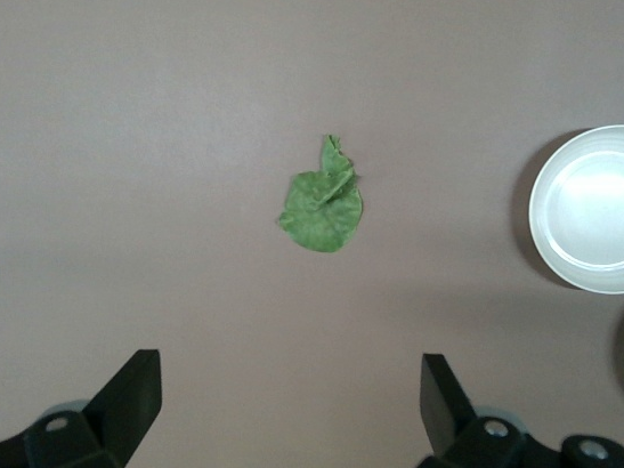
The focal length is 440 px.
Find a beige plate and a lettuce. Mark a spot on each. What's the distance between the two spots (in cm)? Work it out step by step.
Beige plate: pixel (604, 209), depth ≈ 52.1 cm
Lettuce: pixel (322, 209), depth ≈ 54.9 cm
Difference across the image ≈ 33.4 cm
Depth difference = 54.9 - 52.1 = 2.8 cm
Distance = sqrt(difference across the image^2 + depth difference^2) = sqrt(33.4^2 + 2.8^2) = 33.5 cm
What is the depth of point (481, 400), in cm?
55.5
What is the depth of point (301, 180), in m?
0.549
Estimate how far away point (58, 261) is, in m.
0.578
